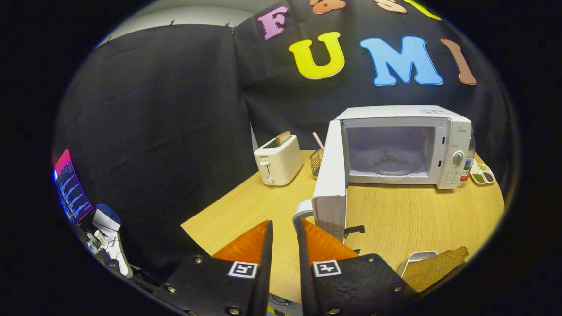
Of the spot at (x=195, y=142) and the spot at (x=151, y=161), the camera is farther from the spot at (x=195, y=142).
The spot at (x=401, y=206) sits 0.313 meters from the camera.
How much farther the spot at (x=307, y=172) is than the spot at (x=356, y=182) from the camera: 0.177 meters.
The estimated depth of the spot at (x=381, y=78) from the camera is 0.518 meters.
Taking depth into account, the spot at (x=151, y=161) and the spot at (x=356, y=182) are 0.903 meters apart.
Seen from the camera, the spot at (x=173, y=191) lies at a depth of 0.686 meters.
